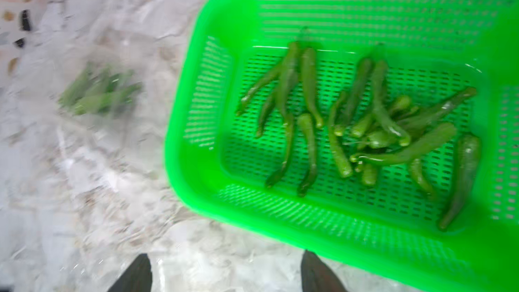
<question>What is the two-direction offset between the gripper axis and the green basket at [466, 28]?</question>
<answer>right 251 millimeters; up 69 millimeters</answer>
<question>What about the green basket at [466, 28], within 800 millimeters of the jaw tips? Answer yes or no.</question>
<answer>yes</answer>
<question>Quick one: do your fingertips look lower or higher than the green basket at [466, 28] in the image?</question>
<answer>lower</answer>
